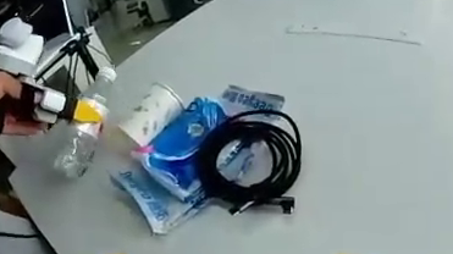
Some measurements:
Question: The white paper cup: how long?
A: 1.4 inches
B: 3.5 inches
C: 2.2 inches
Answer: B

Question: What's the camera's distance to the white paper cup?
A: 27.3 inches
B: 12.8 inches
Answer: B

